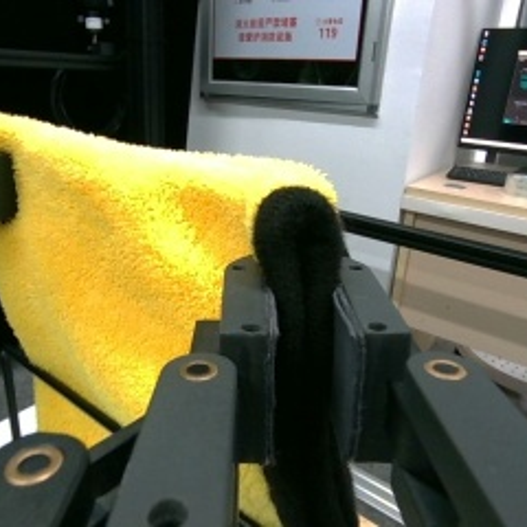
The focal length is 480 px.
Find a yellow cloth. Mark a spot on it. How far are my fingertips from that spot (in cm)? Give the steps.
Where the fingertips would meet: pixel (289, 291), depth ≈ 11.2 cm
Yellow cloth: pixel (121, 240), depth ≈ 14.9 cm
Ahead = object depth - fingertip depth = 14.9 - 11.2 = 3.7 cm
Right of the fingertips ≈ -4.9 cm
Down from the fingertips ≈ -1.4 cm
Total distance = √(ahead² + right² + down²) = √(3.7² + (-4.9)² + (-1.4)²) = 6.3 cm
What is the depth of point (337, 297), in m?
0.089
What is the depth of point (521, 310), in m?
1.217
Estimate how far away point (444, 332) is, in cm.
136.7
